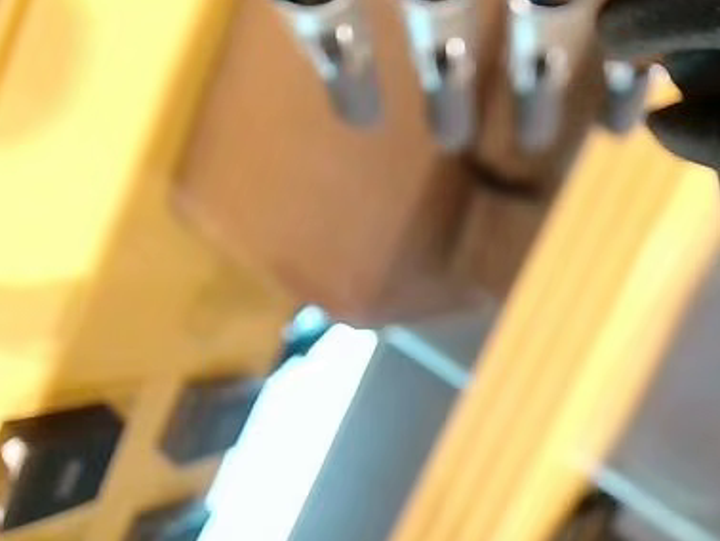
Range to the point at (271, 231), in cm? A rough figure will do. Roughly 56 centimeters.
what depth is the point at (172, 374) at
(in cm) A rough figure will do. That's 81 centimeters.
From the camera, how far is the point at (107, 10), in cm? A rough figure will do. That's 51 centimeters.
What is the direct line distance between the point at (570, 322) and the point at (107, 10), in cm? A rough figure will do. About 46 centimeters, straight-line.
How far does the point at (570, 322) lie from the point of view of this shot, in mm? It's 248 millimeters away.
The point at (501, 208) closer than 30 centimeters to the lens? No.
